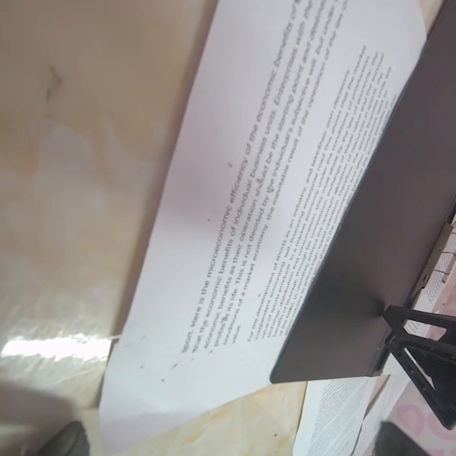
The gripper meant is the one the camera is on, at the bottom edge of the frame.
the sheet at pixel x=307, y=68 in-plane end effector correction: 0.031 metres right / 0.100 metres up
the sheet at pixel x=307, y=68 forward separation from the gripper tips along the tool axis: 0.073 metres
